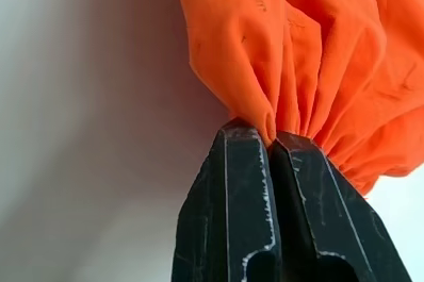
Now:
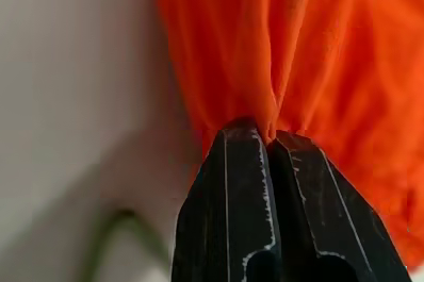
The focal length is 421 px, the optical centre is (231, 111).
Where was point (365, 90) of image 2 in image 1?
hidden
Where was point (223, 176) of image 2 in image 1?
on the gripper
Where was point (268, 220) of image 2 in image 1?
on the gripper
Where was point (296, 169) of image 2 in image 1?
on the gripper
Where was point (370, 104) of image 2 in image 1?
hidden
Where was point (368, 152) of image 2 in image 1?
hidden
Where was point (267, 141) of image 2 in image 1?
on the gripper
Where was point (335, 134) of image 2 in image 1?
hidden
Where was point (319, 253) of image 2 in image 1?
on the gripper
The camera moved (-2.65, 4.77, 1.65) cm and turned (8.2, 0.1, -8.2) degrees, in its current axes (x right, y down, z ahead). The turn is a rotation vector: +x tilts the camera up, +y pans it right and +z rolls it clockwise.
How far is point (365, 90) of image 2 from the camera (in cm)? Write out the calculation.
Match in image 1: hidden, so can't triangulate
Depth by eye ~ 13.6 cm
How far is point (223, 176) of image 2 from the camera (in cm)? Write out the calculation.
Match in image 1: it moves with the camera, so can't triangulate
Depth by eye ~ 6.9 cm
